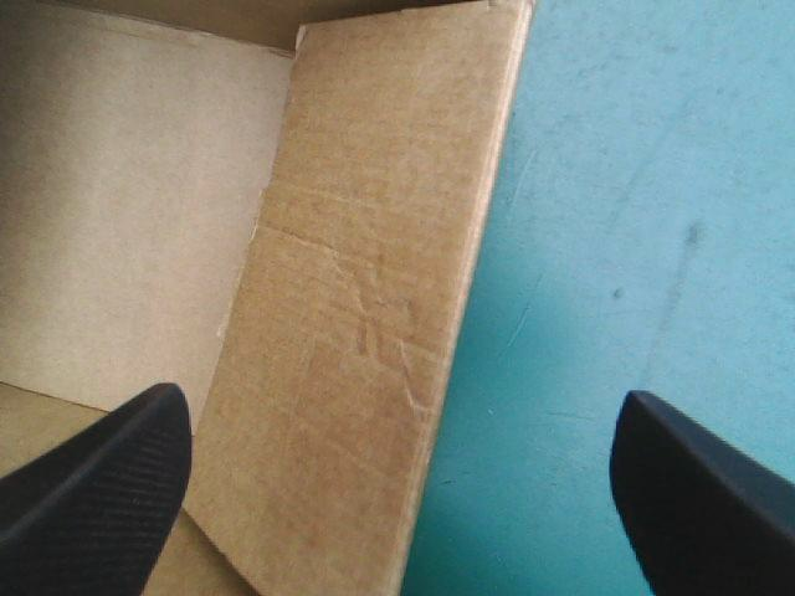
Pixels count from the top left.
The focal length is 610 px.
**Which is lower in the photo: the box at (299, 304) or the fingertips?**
the fingertips

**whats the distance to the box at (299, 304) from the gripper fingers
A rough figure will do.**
about 8 centimeters

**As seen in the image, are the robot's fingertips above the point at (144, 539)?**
yes

